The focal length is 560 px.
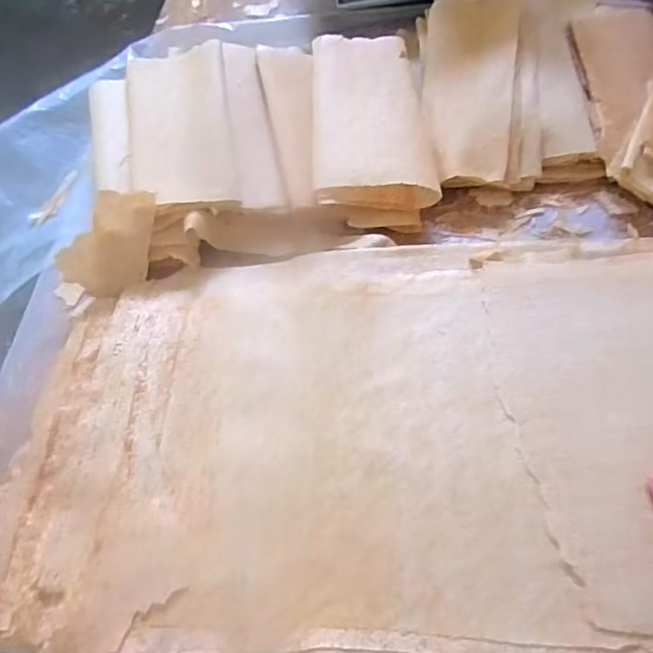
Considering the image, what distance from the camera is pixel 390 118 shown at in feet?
1.85

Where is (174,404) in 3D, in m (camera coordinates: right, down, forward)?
(-0.119, 0.061, 0.436)

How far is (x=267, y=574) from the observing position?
35.5 centimetres

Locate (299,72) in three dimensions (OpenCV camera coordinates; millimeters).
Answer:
(-30, -286, 631)

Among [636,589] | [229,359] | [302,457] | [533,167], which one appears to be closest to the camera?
[636,589]

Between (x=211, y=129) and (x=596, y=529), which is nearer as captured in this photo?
(x=596, y=529)

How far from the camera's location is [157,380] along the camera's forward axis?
0.45 metres

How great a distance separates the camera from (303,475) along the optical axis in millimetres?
385

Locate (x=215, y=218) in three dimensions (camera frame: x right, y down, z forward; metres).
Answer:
(-0.105, -0.102, 0.528)

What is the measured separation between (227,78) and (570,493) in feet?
1.79

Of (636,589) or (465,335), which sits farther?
(465,335)

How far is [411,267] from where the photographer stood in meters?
0.48

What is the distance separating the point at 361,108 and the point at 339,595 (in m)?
0.46

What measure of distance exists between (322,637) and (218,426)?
0.16 meters

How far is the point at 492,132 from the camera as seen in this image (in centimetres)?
55.6

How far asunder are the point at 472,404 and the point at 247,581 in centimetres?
19.1

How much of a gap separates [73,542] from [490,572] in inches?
11.08

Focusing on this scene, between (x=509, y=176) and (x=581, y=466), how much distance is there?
296 millimetres

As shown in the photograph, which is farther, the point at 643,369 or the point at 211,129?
the point at 211,129

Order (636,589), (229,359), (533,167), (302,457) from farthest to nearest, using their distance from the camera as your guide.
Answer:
(533,167) → (229,359) → (302,457) → (636,589)

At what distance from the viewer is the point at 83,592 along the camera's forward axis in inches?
14.52

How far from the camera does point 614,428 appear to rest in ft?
1.24

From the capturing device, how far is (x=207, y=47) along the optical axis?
24.88 inches
